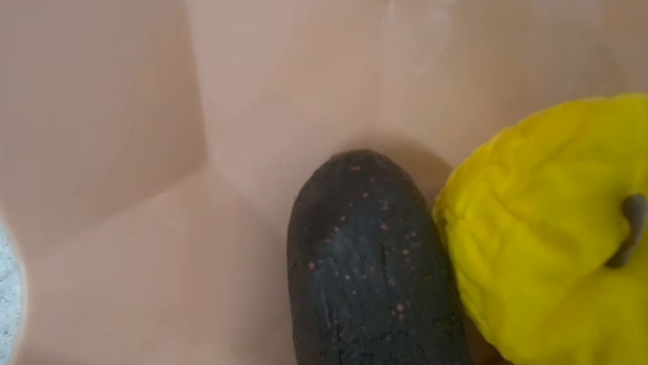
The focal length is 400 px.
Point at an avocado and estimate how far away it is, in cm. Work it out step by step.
Pixel: (377, 319)
Opposite edges: (293, 342), (459, 305)
Size in pixels = √((459 − 293)² + (342 − 305)²) = 170 px
True size ≈ 4.5 cm
Distance = focal length × true size / size in pixels = 400 × 4.5 / 170 = 10.6 cm
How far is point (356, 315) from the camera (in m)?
0.10
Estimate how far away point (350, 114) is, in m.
0.12
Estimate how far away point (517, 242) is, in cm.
9.3
